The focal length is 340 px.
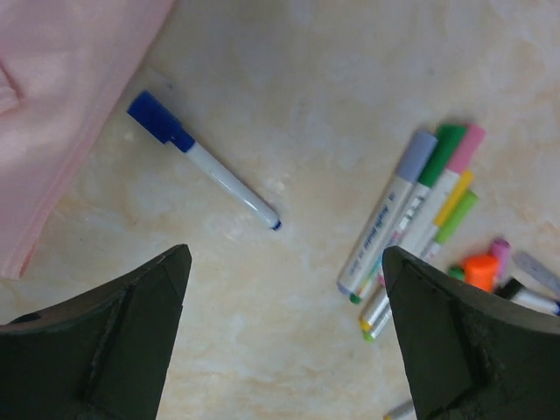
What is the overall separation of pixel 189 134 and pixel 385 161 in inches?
4.70

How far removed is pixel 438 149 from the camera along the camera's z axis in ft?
0.695

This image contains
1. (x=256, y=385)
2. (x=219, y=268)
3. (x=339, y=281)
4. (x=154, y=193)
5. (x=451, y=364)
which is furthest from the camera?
(x=256, y=385)

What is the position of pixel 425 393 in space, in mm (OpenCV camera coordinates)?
(43, 56, 104)

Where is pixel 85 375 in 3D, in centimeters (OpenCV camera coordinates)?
(-4.3, 3.6, 7.3)

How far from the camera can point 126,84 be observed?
161 millimetres

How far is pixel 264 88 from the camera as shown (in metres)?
0.178

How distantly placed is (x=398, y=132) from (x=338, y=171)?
1.72 inches

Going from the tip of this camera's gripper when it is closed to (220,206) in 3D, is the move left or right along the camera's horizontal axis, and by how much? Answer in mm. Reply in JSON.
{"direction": "left", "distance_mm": 39}

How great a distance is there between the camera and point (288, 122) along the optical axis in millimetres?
189

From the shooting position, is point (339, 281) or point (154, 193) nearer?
point (154, 193)

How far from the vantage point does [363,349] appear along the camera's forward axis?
11.60 inches

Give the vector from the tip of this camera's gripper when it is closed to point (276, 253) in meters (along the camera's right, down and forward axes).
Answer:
(-0.006, 0.009, 0.078)

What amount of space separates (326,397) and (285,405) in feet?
0.128

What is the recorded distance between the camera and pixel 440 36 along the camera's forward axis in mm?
188

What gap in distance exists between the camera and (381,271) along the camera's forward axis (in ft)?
0.804

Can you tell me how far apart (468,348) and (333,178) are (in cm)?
14.3

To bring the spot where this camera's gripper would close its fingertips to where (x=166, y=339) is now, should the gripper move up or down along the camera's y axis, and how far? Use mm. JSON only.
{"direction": "down", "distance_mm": 27}

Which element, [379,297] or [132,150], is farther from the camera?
[379,297]

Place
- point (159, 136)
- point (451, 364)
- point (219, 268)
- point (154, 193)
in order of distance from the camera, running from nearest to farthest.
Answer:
1. point (451, 364)
2. point (159, 136)
3. point (154, 193)
4. point (219, 268)

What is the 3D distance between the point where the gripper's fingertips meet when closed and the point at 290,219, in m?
0.070

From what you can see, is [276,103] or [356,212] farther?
[356,212]

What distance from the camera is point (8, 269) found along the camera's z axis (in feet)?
0.563

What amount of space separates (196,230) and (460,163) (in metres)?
0.170

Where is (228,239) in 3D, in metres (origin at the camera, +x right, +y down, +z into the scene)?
(-0.035, 0.018, 0.213)

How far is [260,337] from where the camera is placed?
0.258 m

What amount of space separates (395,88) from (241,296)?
164 mm
